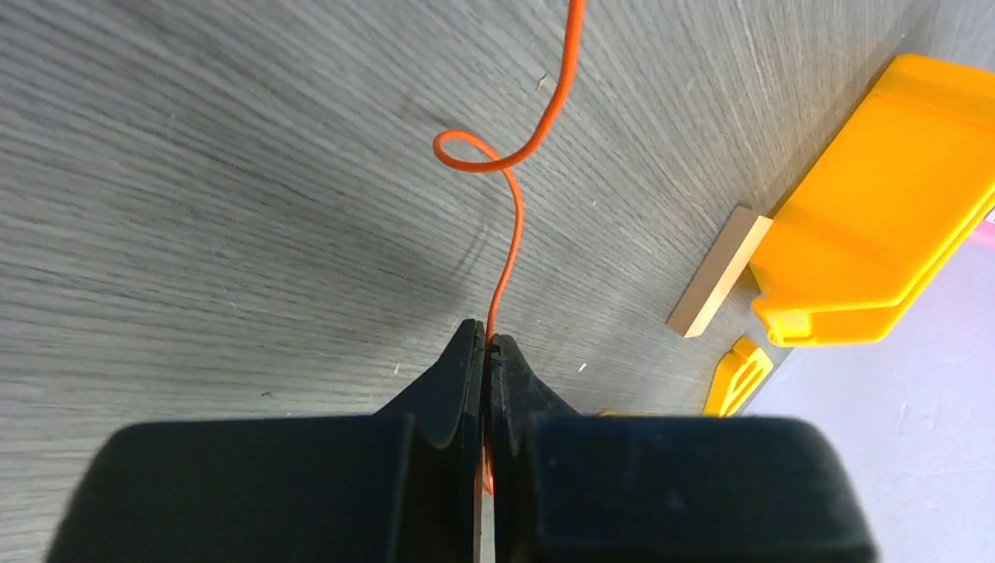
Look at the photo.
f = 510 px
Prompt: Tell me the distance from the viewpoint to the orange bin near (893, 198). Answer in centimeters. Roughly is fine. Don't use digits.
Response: twenty-seven centimetres

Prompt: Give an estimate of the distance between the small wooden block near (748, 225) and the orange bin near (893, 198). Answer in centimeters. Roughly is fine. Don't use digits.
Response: nine centimetres

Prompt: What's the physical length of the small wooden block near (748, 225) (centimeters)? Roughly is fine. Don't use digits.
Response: seven centimetres

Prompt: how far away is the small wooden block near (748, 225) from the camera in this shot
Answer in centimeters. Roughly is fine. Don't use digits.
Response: twenty-six centimetres

